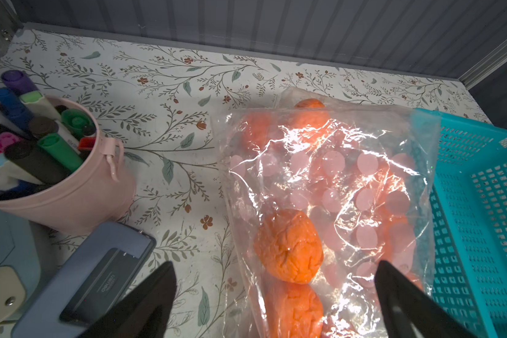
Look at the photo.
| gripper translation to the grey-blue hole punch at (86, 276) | Left 17.5 cm, down 9.2 cm, forward 6.0 cm |
